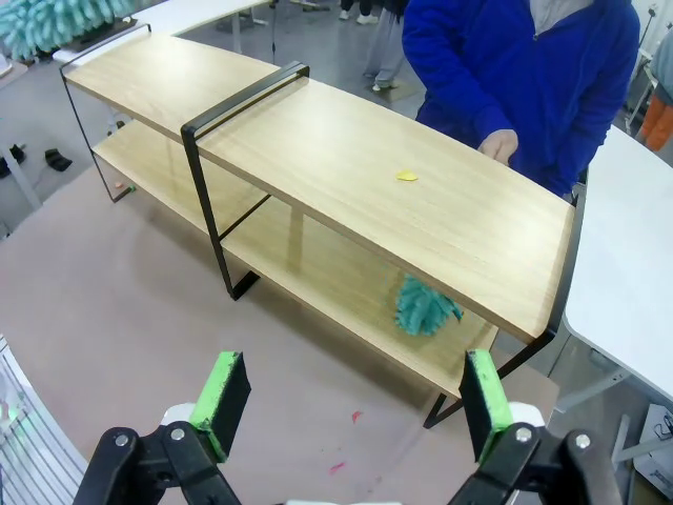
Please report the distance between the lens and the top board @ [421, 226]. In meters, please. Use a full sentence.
The depth at the top board @ [421, 226] is 0.339 metres.
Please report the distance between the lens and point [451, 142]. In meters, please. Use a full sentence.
The depth at point [451, 142] is 0.422 metres.
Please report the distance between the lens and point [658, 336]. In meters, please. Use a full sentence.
The depth at point [658, 336] is 0.689 metres.
